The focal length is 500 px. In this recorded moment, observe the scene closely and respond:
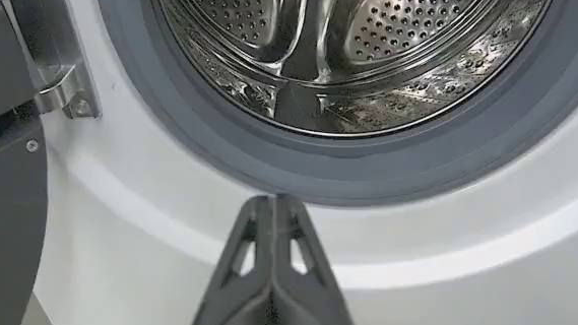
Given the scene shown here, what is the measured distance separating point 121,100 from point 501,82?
0.292m

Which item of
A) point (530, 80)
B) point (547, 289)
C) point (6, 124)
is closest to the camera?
point (6, 124)

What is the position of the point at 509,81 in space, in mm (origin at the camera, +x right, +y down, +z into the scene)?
(169, -62, 387)

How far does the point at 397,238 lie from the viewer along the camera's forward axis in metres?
0.427

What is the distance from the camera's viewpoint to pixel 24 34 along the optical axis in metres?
0.326

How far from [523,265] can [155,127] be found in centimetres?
32.0

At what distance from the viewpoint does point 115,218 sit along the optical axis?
404 mm

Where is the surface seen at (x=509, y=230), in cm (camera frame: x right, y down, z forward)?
(18.3, 5.7, 41.4)

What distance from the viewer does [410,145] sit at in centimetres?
42.7

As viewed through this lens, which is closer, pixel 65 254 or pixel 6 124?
pixel 6 124

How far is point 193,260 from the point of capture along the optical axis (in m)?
0.430

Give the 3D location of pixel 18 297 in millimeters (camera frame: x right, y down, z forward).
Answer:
(-187, 93, 335)

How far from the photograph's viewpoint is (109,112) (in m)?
0.370

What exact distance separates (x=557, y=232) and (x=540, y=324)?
119 mm

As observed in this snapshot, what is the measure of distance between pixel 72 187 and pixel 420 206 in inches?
10.96

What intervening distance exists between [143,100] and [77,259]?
17.4cm

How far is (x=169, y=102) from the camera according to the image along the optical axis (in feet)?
1.177

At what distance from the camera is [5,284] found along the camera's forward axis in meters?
0.321

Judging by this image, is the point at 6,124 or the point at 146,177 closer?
the point at 6,124

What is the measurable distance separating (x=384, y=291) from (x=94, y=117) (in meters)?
0.283

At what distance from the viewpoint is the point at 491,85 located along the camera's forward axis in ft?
1.330

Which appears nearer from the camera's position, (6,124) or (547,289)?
(6,124)

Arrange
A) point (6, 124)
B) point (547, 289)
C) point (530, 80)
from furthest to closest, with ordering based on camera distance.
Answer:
point (547, 289) > point (530, 80) > point (6, 124)
